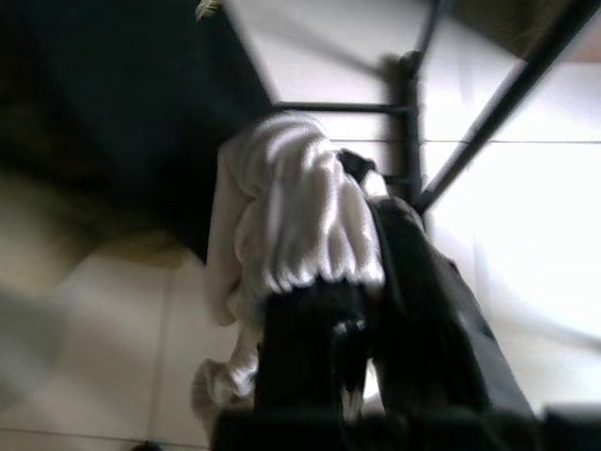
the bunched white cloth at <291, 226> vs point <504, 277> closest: the bunched white cloth at <291, 226>
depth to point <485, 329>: 2.8 inches
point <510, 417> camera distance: 2.4 inches
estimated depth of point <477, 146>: 18.3 inches
